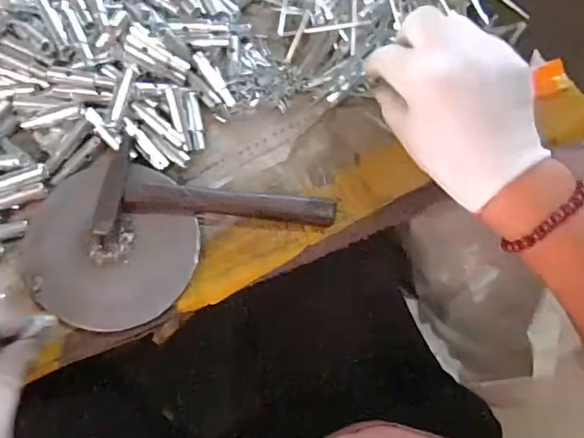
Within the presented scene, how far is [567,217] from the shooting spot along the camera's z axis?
12.04 inches

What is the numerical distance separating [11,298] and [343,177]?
0.885 feet

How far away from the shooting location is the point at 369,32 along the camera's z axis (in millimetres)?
408

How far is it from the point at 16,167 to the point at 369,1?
1.034 feet

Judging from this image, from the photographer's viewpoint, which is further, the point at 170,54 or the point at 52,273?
the point at 170,54

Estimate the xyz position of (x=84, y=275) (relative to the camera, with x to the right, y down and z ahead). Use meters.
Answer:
(-0.153, 0.041, 0.348)

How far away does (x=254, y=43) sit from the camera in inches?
16.22

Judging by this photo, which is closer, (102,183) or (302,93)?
(102,183)

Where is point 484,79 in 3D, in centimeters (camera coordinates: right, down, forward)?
(11.8, -8.7, 31.2)

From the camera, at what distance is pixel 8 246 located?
1.156ft

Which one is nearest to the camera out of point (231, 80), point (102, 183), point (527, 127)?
point (527, 127)

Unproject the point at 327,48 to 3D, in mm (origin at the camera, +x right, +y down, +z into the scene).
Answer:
(28, -144, 415)

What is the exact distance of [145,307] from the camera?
0.356 m

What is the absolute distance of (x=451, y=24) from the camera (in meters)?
0.328

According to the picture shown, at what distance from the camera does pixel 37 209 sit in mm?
361

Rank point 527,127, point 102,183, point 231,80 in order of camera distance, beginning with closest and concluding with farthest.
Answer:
1. point 527,127
2. point 102,183
3. point 231,80

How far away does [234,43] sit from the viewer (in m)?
0.410

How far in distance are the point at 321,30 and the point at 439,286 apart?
46.7cm

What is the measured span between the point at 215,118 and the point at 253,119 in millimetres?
31

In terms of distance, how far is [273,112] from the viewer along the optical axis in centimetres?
40.7

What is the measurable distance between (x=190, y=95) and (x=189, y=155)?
5.0 cm

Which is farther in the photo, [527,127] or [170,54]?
[170,54]

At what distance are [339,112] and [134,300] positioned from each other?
222 millimetres
